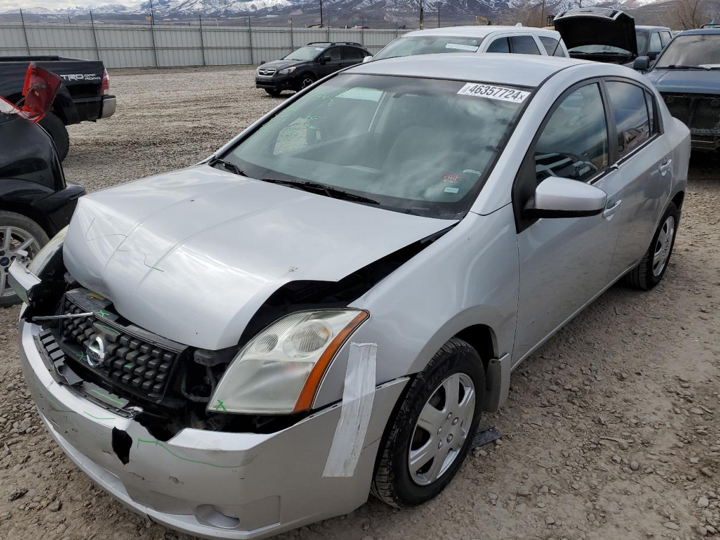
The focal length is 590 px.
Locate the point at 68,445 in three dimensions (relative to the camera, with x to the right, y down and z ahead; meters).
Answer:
(-1.11, 0.67, 2.23)

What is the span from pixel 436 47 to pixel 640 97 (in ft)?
19.5

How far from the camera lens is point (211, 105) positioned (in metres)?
14.8

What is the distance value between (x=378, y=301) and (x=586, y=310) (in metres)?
2.71

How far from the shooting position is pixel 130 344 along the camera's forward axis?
1998 millimetres

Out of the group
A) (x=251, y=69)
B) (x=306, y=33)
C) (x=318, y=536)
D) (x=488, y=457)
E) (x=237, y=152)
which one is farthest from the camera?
(x=306, y=33)

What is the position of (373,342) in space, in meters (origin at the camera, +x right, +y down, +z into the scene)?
(0.04, 0.24, 1.92)

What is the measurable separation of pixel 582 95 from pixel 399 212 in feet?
4.66

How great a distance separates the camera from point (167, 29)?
31.9m

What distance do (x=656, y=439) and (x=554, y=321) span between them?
0.74 m

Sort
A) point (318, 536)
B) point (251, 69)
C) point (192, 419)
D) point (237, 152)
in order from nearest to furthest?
point (192, 419), point (318, 536), point (237, 152), point (251, 69)

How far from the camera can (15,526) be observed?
2.32 meters

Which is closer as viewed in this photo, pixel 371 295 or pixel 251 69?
pixel 371 295

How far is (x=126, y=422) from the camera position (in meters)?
1.87

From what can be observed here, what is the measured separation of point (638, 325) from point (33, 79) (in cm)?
453

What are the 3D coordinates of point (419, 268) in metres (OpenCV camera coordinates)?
(0.22, 0.00, 2.14)

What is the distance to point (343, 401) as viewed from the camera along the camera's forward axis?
184cm

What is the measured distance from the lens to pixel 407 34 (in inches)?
396

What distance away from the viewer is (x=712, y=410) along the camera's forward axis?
3.14m

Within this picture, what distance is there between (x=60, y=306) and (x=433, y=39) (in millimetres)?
8517

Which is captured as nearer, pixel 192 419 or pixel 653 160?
pixel 192 419

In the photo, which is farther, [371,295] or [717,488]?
[717,488]

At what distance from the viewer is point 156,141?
393 inches
